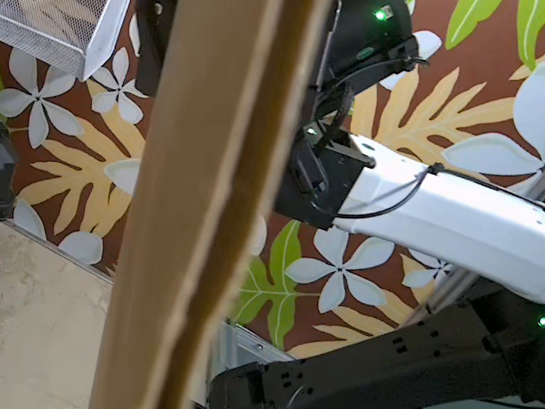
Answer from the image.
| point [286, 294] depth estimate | 84.1 cm |
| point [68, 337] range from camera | 61.3 cm |
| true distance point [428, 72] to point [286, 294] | 35.3 cm |
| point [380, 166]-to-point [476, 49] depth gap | 29.4 cm |
